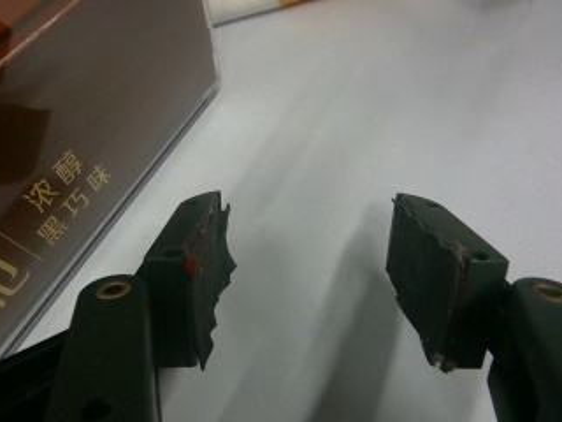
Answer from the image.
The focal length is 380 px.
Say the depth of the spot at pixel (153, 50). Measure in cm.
10.3 cm.
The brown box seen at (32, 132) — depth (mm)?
79 mm.
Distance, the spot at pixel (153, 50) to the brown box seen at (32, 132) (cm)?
4.1 cm.
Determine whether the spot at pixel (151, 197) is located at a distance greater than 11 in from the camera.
No.
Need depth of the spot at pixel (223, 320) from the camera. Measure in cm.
10.5 cm.
